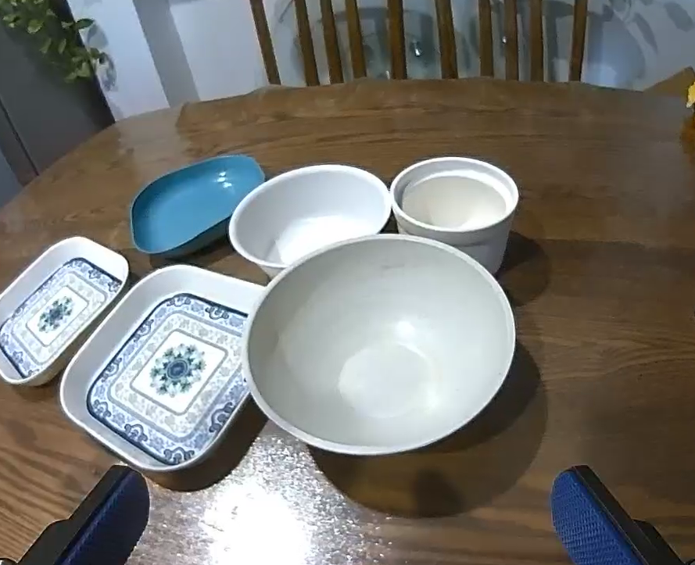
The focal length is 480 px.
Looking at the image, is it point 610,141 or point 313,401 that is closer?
point 313,401

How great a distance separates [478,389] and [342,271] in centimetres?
11.2

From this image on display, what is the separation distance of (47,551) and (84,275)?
39.8 cm

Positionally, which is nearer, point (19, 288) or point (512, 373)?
point (512, 373)

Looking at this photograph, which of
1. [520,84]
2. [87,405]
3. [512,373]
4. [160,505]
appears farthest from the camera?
[520,84]

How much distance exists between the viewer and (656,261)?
0.326 metres

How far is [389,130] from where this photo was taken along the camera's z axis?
0.507 metres

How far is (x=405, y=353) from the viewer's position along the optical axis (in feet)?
0.952

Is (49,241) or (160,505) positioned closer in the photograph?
(160,505)

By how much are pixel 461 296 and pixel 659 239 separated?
8.30 inches

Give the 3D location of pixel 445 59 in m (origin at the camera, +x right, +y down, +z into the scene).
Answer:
(0.244, -0.570, 1.117)

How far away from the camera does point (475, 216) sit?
334 millimetres

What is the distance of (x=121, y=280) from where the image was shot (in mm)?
390

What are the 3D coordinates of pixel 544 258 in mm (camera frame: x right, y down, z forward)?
(148, -20, 343)

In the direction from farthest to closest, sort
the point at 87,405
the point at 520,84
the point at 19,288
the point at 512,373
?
the point at 520,84
the point at 19,288
the point at 87,405
the point at 512,373

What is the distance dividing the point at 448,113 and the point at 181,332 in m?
0.376

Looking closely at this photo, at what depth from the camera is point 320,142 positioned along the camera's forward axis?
0.509m

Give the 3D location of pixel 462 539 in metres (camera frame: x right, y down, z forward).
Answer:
(0.058, 0.129, 0.213)

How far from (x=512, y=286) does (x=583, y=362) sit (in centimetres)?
7.7

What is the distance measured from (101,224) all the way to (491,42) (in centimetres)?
103.3

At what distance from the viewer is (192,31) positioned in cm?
135.8

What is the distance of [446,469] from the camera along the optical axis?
0.243 meters

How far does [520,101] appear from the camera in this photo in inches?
20.81
